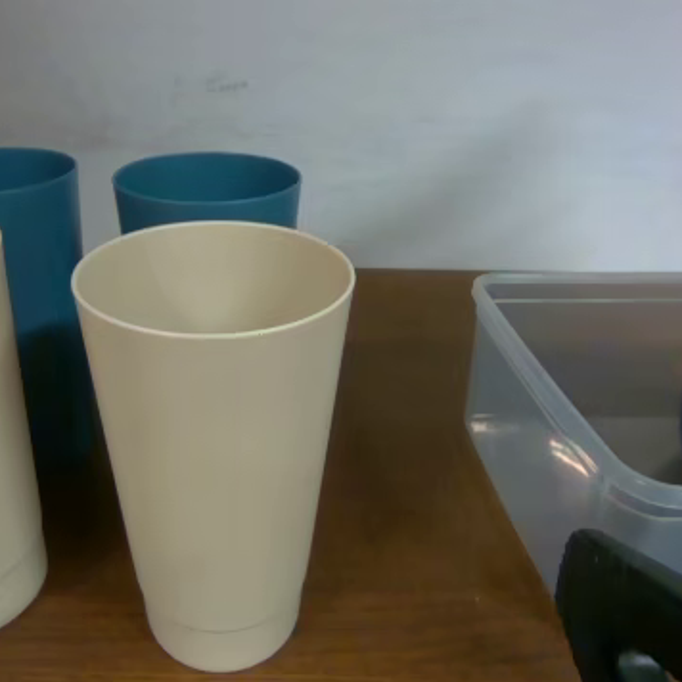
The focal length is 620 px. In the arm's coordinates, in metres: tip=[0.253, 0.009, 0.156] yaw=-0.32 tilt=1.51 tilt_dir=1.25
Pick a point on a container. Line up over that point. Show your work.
Container: pixel (587, 338)
Spot straight below the gripper: below the picture
Offset right in the picture ≈ 0.201 m
Offset up in the picture ≈ 0.273 m
Picture right, in the arm's axes = (cos(yaw), sin(yaw)) = (cos(-0.32), sin(-0.32)) = (0.949, -0.315)
Picture up, in the arm's axes = (-sin(yaw), cos(yaw)) = (0.315, 0.949)
Move = offset right × picture right + offset up × picture up = 0.201 × (0.949, -0.315) + 0.273 × (0.315, 0.949) = (0.277, 0.196) m
Goal = tip + move = (0.253, 0.009) + (0.277, 0.196) = (0.530, 0.205) m
Distance to move = √(0.277² + 0.196²) = 0.339 m
Already lined up (within 0.02 m)? 0.339 ≥ 0.02, so no
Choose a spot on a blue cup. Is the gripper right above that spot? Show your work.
Blue cup: pixel (234, 181)
Spot straight below the gripper: below the picture
Offset right in the picture ≈ -0.018 m
Offset up in the picture ≈ 0.266 m
Picture right, in the arm's axes = (cos(yaw), sin(yaw)) = (cos(-0.32), sin(-0.32)) = (0.949, -0.315)
Picture up, in the arm's axes = (-sin(yaw), cos(yaw)) = (0.315, 0.949)
Move = offset right × picture right + offset up × picture up = -0.018 × (0.949, -0.315) + 0.266 × (0.315, 0.949) = (0.067, 0.258) m
Goal = tip + move = (0.253, 0.009) + (0.067, 0.258) = (0.320, 0.267) m
Distance to move = √(0.067² + 0.258²) = 0.267 m
Lined up (within 0.02 m)? 0.267 ≥ 0.02, so no
